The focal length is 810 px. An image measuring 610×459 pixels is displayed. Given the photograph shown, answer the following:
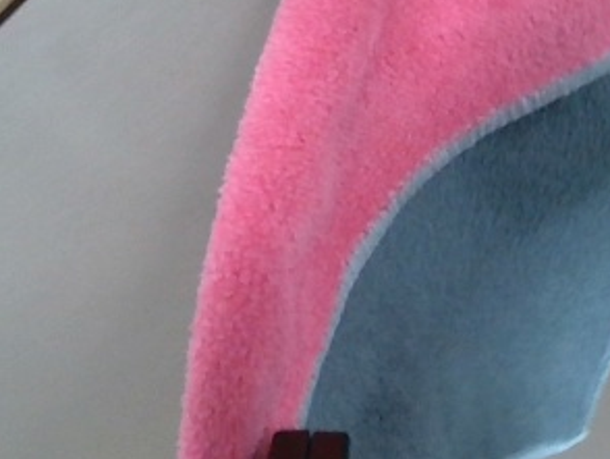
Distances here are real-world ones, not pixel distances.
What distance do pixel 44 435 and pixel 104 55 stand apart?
144 millimetres

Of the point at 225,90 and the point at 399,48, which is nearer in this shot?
the point at 399,48

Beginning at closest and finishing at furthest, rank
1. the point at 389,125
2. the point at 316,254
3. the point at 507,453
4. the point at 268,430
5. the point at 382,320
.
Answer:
the point at 268,430
the point at 316,254
the point at 389,125
the point at 382,320
the point at 507,453

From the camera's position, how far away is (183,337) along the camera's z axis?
0.287 metres

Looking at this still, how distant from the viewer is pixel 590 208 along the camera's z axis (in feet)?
0.822

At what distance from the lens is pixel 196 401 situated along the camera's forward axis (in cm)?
16.0

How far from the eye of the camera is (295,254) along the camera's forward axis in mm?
183

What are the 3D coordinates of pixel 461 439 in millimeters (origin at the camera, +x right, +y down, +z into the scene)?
(48, 63, 244)

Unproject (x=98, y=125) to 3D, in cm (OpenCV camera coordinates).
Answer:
(-6.5, -3.3, 25.9)

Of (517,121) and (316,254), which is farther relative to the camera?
(517,121)

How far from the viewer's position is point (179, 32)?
246mm

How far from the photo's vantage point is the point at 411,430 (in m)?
0.234

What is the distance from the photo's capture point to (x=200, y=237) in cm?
27.3

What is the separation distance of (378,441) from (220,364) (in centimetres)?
8.0

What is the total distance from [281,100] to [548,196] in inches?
3.82

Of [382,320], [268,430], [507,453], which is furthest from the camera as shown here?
[507,453]

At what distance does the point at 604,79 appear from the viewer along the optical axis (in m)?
0.240

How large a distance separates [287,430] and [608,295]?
0.477ft

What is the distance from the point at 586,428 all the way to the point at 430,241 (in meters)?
0.093

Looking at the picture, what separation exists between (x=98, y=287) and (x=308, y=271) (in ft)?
0.394

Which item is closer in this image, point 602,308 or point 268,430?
point 268,430

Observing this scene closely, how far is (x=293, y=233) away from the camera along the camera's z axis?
0.184m

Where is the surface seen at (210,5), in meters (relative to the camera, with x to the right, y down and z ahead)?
(-0.028, -0.068, 0.242)
